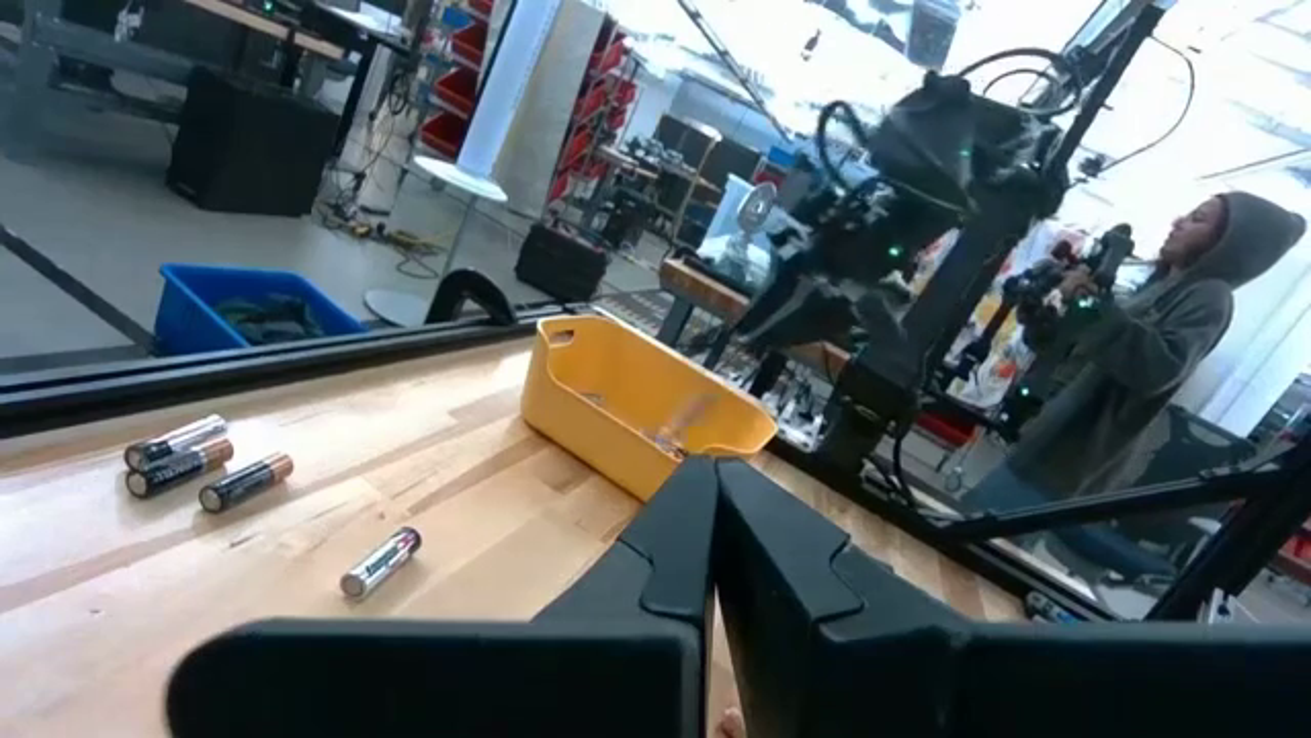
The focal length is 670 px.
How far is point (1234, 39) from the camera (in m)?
3.59
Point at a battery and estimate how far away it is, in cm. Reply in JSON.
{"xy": [361, 581], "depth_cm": 30.5}
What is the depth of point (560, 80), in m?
4.31
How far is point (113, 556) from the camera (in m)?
0.27
